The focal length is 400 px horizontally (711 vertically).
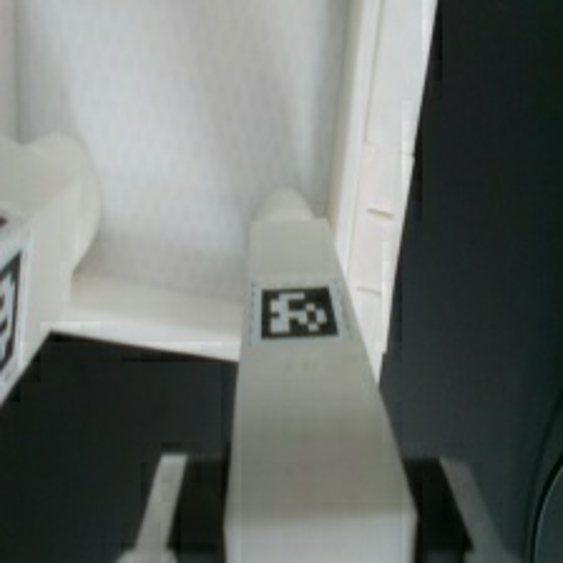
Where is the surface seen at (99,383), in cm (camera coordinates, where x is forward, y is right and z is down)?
(20.5, -9.6, 3.1)

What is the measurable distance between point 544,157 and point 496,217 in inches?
1.13

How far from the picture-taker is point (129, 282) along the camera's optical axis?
194mm

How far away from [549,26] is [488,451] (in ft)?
0.433

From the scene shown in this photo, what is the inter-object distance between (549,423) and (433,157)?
0.392ft

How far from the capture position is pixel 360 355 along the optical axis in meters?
0.089

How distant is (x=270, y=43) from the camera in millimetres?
181

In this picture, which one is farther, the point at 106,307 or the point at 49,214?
the point at 106,307

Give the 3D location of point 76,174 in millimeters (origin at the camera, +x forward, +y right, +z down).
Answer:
(158, -83, -23)

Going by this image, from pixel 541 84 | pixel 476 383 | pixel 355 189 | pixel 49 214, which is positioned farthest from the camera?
pixel 476 383

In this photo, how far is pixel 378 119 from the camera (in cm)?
16.4

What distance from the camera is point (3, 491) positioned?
0.211 meters

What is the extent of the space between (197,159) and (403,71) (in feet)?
0.310

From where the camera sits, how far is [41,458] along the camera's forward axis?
21.0cm

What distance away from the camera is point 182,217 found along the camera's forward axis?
192mm

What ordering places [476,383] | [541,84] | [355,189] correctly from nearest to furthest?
[355,189], [541,84], [476,383]

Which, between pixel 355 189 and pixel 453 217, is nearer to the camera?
pixel 355 189

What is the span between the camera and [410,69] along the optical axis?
161 mm

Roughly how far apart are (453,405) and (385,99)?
116 mm

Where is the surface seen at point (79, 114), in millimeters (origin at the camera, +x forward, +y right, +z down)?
(180, -93, -41)

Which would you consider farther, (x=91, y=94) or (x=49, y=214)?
(x=91, y=94)

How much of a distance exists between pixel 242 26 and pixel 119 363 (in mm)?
113

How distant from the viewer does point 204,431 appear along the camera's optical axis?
215mm
